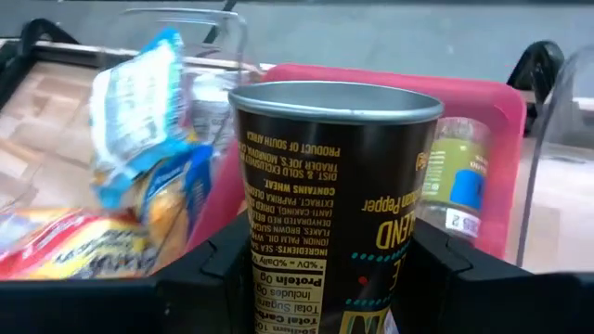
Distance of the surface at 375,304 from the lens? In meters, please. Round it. 0.07
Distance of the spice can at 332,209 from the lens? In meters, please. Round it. 0.06
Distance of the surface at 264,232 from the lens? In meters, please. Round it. 0.07
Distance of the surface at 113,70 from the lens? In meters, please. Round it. 0.27
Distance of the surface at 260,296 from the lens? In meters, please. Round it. 0.07
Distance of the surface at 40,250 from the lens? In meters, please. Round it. 0.21
